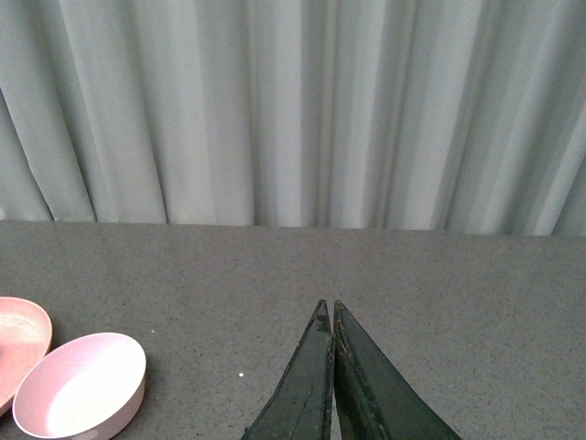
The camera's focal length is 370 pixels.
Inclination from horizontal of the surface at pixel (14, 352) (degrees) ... 3
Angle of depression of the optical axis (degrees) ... 29
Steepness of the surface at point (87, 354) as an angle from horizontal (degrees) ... 77
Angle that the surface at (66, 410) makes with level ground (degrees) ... 8
